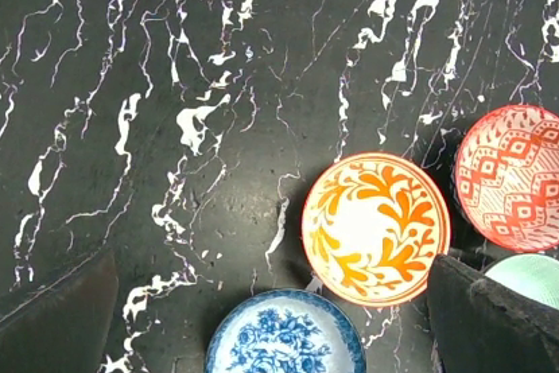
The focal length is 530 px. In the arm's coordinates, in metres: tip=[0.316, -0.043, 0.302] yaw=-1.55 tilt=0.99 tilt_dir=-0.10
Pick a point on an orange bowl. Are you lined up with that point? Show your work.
Orange bowl: pixel (376, 221)
Going straight down, the gripper lands at: (216, 255)
Gap right in the image ≈ 0.130 m
Gap up in the image ≈ 0.027 m
Image right, in the arm's axes = (cos(yaw), sin(yaw)) = (cos(-1.55), sin(-1.55)) = (0.021, -1.000)
Image up, in the arm's axes = (-sin(yaw), cos(yaw)) = (1.000, 0.021)
Move = gap right × image right + gap up × image up = 0.130 × (0.021, -1.000) + 0.027 × (1.000, 0.021) = (0.030, -0.129) m
Goal = tip + move = (0.316, -0.043) + (0.030, -0.129) = (0.346, -0.172) m
Length of the move = √(0.030² + (-0.129)²) = 0.132 m
Lined up (within 0.02 m)? 0.132 ≥ 0.02, so no
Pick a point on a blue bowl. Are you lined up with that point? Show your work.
Blue bowl: pixel (287, 362)
Going straight down, the gripper lands at: (216, 255)
Gap right in the image ≈ 0.056 m
Gap up in the image ≈ -0.085 m
Image right, in the arm's axes = (cos(yaw), sin(yaw)) = (cos(-1.55), sin(-1.55)) = (0.021, -1.000)
Image up, in the arm's axes = (-sin(yaw), cos(yaw)) = (1.000, 0.021)
Move = gap right × image right + gap up × image up = 0.056 × (0.021, -1.000) + (-0.085) × (1.000, 0.021) = (-0.084, -0.058) m
Goal = tip + move = (0.316, -0.043) + (-0.084, -0.058) = (0.232, -0.101) m
Length of the move = √((-0.084)² + (-0.058)²) = 0.102 m
Lined up (within 0.02 m)? 0.102 ≥ 0.02, so no
